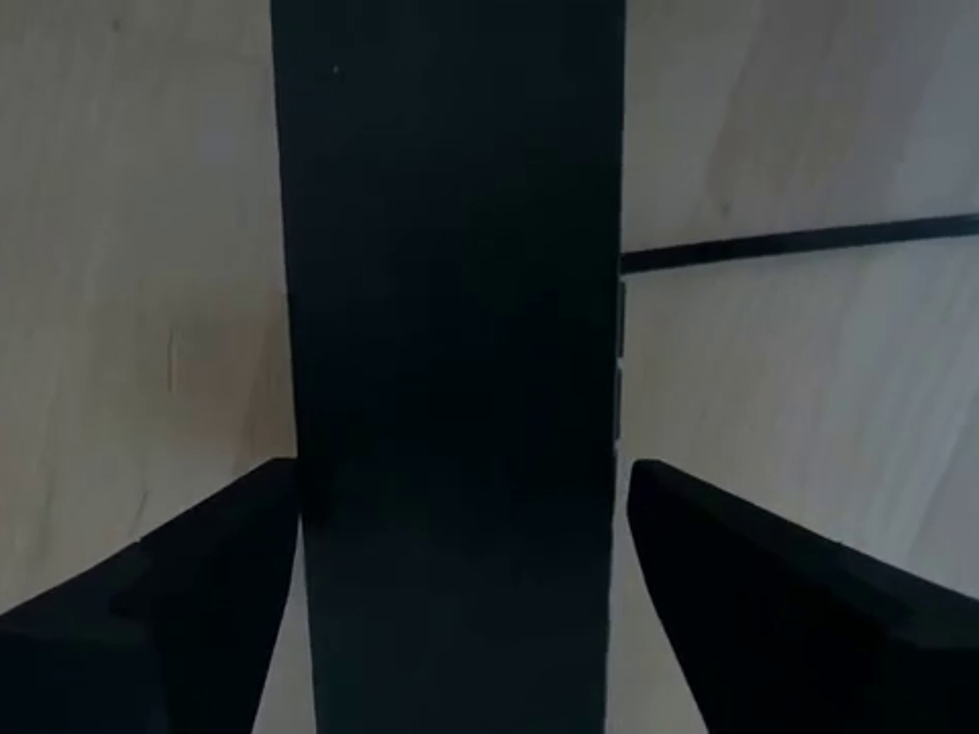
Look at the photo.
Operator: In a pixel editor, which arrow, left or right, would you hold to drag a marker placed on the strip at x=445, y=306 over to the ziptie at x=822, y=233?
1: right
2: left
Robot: 1
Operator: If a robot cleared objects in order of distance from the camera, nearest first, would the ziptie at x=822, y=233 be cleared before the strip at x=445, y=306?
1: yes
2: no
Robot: 2
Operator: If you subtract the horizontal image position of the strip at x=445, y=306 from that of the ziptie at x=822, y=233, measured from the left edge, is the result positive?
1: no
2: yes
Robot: 2
